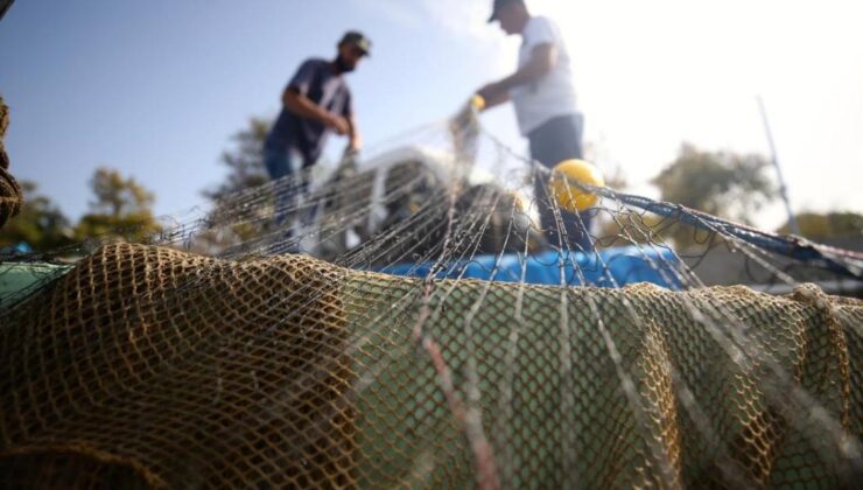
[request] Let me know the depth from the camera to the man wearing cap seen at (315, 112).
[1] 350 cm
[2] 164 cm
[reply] [1]
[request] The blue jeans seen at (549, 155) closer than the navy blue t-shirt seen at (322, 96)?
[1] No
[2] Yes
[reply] [2]
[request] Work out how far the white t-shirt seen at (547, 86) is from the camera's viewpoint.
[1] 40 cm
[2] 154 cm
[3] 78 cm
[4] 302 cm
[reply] [4]
